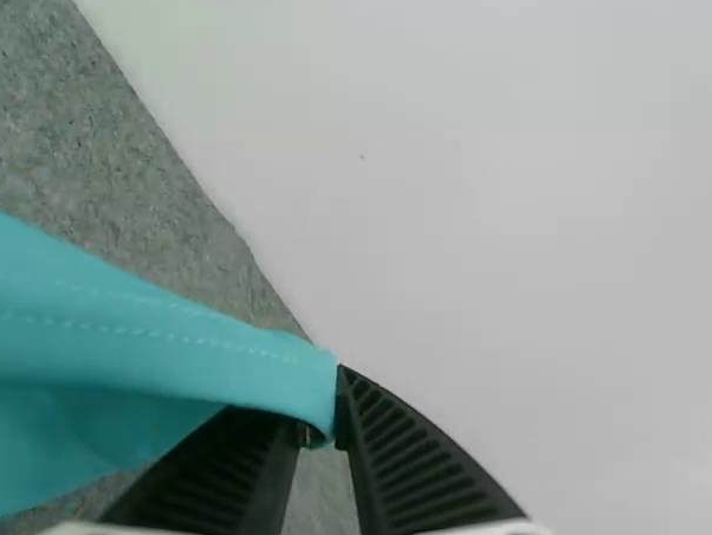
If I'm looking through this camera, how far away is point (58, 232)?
I'd estimate 11.8 in.
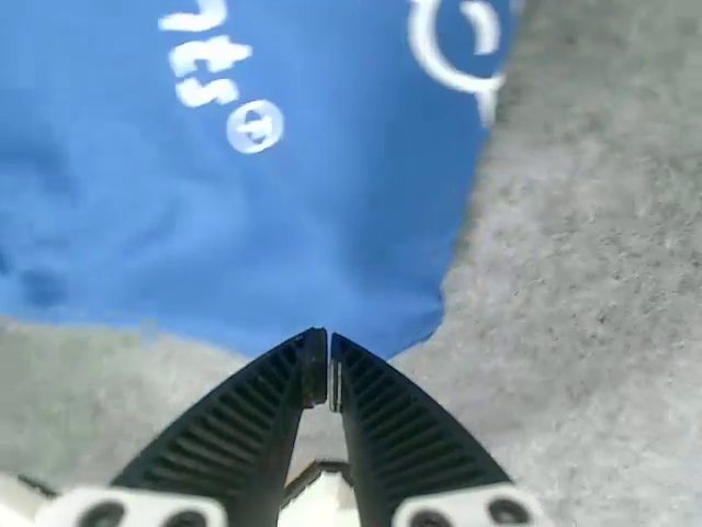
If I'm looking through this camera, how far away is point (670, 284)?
I'd estimate 7.3 in.
